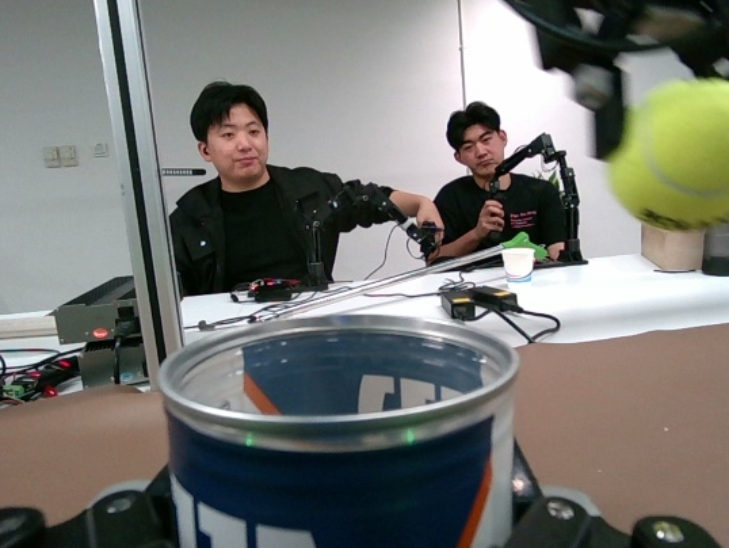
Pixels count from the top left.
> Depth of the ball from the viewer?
32.2cm
